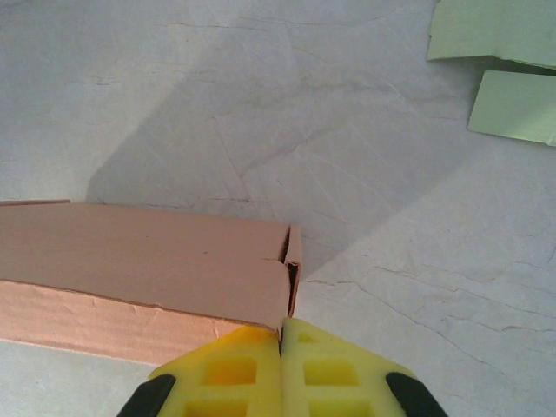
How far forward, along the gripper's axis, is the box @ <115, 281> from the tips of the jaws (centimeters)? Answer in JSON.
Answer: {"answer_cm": 1.6}
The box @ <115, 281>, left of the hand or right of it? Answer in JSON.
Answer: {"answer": "left"}
